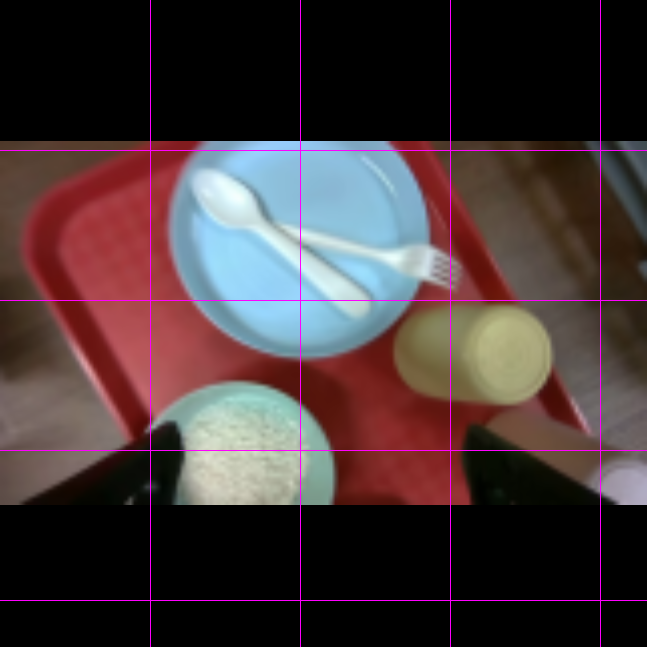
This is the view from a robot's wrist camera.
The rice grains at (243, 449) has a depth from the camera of 0.229m.
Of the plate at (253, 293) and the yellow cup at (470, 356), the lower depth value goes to the yellow cup.
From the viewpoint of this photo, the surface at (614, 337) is 0.285m away.
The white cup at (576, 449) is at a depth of 0.197m.
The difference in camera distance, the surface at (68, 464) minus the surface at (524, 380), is 0.051m.
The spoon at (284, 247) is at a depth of 0.242m.
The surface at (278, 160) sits 0.250m from the camera.
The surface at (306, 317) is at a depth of 0.248m.
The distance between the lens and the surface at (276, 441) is 0.228m.
